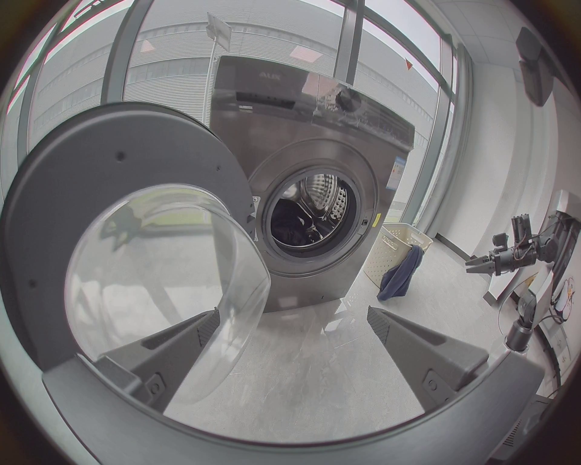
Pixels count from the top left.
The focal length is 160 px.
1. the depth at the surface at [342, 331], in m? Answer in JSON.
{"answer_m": 0.626}
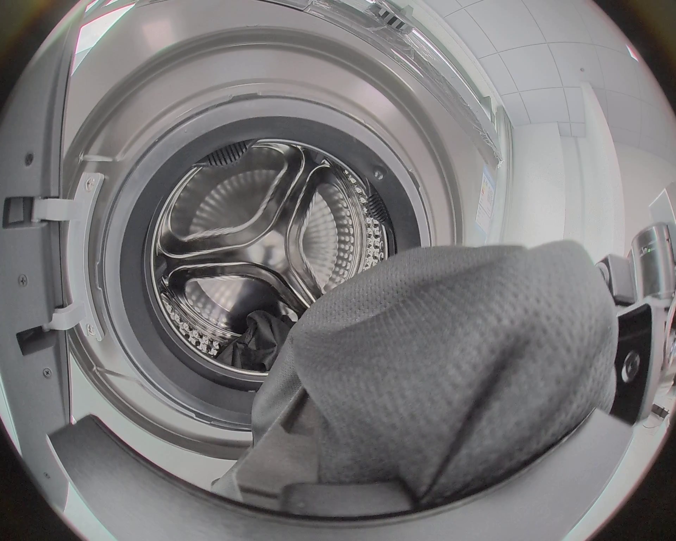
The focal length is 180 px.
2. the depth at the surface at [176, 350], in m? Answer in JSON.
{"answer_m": 0.150}
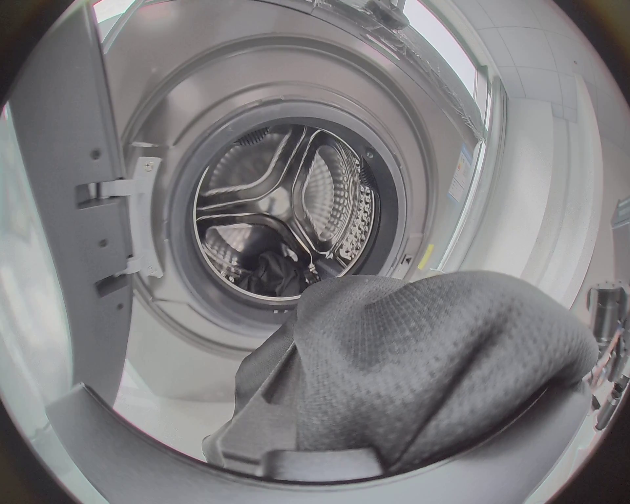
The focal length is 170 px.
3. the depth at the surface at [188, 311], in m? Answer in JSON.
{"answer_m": 0.189}
